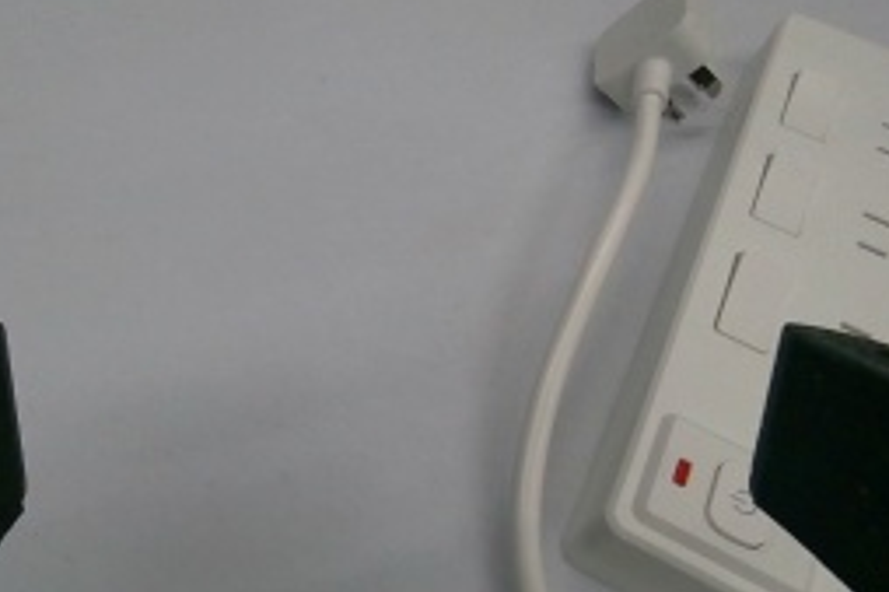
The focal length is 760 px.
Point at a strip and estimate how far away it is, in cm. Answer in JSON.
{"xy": [855, 239], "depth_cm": 20.7}
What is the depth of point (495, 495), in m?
0.185
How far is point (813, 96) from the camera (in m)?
0.233
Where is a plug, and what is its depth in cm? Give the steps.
Location: (652, 36)
Edges: (628, 11), (692, 108)
Apparent size = √((692 − 628)² + (108 − 11)²) = 116 px
Actual size ≈ 3.9 cm
Depth = focal length × actual size ÷ apparent size = 760 × 3.9 ÷ 116 = 25.6 cm
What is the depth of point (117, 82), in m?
0.242
